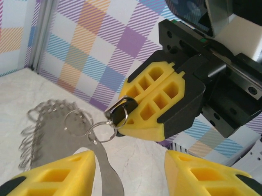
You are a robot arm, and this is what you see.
Q1. To aim at the small black-headed key at pixel (120, 115), where should the TCP go, across and up or down?
A1. Adjust 0.006 m to the left and 0.008 m up.

Q2. how far is the small black-headed key at pixel (120, 115) in front of gripper along the direction its pointing
A2. Close to 0.034 m.

